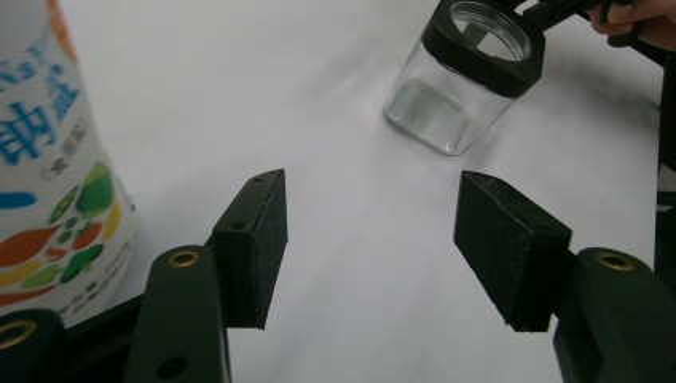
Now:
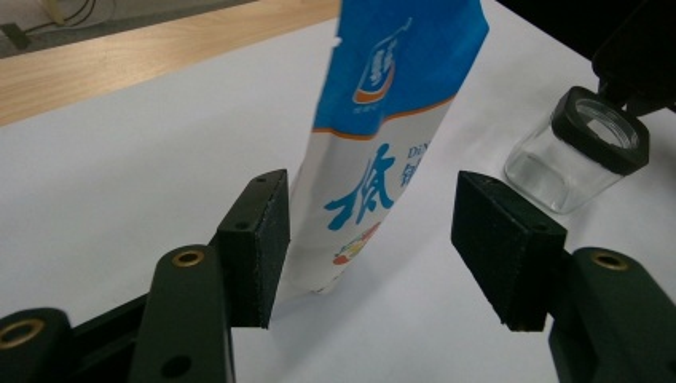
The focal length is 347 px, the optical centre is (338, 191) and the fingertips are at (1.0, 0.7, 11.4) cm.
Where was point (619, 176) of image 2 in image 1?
[511, 99]
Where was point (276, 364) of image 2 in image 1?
out of view
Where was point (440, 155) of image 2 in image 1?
[300, 99]
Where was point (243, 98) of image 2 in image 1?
out of view
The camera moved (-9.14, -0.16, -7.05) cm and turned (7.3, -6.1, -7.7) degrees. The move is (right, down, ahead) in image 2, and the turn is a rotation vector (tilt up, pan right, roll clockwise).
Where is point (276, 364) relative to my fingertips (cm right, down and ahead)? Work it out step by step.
Same point in image 1: out of view, so can't triangulate
Estimated depth ~ 19.2 cm
Right of the camera = (x - centre x) * depth / focal length = (276 - 338) * 19.2 / 347 = -3.4 cm
Down from the camera = (y - centre y) * depth / focal length = (364 - 191) * 19.2 / 347 = 9.6 cm
From the fingertips = (right, down, depth) - fingertips = (-3.4, 9.6, 19.2) - (1.0, 0.7, 11.4) = (-4.4, 8.9, 7.8) cm
Between the fingers? no
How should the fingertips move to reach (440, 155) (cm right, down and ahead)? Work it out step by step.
Same point in image 1: (300, 99)
Lens distortion: small
Corrected for the turn = (300, 99) rotated by (-7.3, 6.1, 7.7) degrees = (347, 144)
Disparity in x = 347 - 440 = -93 px
Pixels from centre = 347 - 338 = 9 px
Depth = (focal length * move right - pixels from centre * move ahead) / disparity = (347 * (-9.14) - 9 * (-7.05)) / (-93) = (-3171.58 - (-63.45)) / (-93) = -3108.13 / (-93) = 33.4 cm
Right of the camera = (x - centre x) * depth / focal length = (440 - 338) * 33.4 / 347 = 9.8 cm
Down from the camera = (y - centre y) * depth / focal length = (155 - 191) * 33.4 / 347 = -3.5 cm
From the fingertips = (right, down, depth) - fingertips = (9.8, -3.5, 33.4) - (1.0, 0.7, 11.4) = (8.8, -4.2, 22.0) cm
Between the fingers? no
